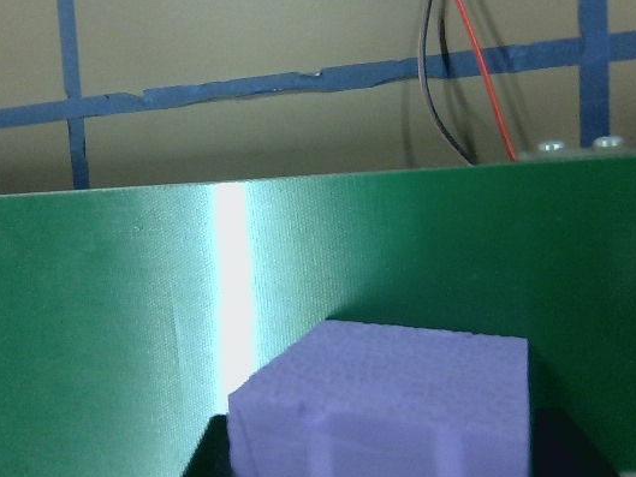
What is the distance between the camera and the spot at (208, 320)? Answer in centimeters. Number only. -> 18.9
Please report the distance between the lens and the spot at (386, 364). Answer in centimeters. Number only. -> 14.4
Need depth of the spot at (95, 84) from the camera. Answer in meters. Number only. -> 0.274
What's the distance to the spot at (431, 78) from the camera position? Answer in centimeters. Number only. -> 21.8
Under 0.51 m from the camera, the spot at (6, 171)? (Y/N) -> Y
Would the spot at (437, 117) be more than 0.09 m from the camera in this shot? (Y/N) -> Y
